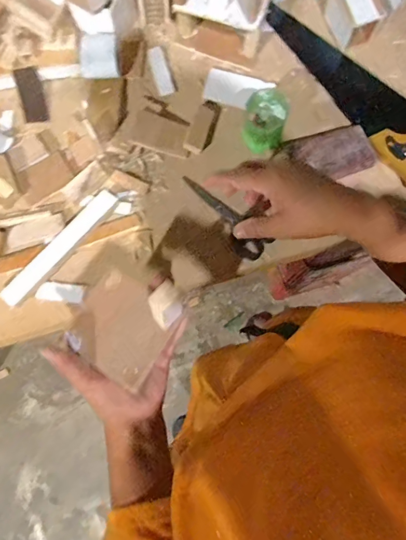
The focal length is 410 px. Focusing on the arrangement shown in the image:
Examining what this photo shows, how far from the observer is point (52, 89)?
630 mm

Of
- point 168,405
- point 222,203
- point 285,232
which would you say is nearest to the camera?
point 285,232

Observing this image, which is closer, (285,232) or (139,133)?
(285,232)

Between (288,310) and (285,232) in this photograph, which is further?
(288,310)

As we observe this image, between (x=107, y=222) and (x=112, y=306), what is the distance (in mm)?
172

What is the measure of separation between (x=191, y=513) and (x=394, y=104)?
2.037ft

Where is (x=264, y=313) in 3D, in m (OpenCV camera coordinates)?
(0.216, 0.154, 1.432)

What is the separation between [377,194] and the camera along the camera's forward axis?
22.89 inches

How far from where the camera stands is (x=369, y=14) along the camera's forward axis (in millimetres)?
580

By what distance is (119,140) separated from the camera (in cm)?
58.8

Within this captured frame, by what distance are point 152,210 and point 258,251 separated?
161 mm

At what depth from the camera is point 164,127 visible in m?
0.597

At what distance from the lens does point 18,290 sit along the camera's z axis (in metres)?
0.545

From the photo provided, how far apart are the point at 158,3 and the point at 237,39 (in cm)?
13.3

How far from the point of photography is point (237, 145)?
1.929 feet

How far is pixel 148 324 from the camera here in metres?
0.445

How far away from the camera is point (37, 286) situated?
560mm

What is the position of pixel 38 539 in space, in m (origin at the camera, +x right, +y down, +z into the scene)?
(-0.537, 0.880, 1.328)

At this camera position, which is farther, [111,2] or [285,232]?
[111,2]

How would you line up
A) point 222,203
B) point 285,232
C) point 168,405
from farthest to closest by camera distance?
point 168,405
point 222,203
point 285,232

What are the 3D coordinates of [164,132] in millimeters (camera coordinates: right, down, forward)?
(-57, -202, 598)

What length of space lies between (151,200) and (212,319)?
0.864 metres

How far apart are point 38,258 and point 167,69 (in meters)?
0.344
